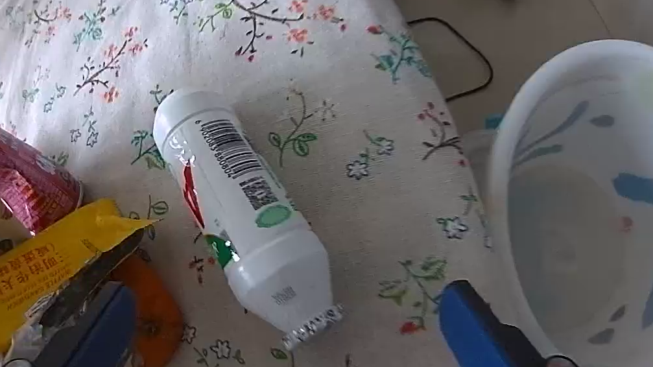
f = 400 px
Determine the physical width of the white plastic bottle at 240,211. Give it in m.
0.032

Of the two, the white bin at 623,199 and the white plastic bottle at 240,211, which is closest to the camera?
white plastic bottle

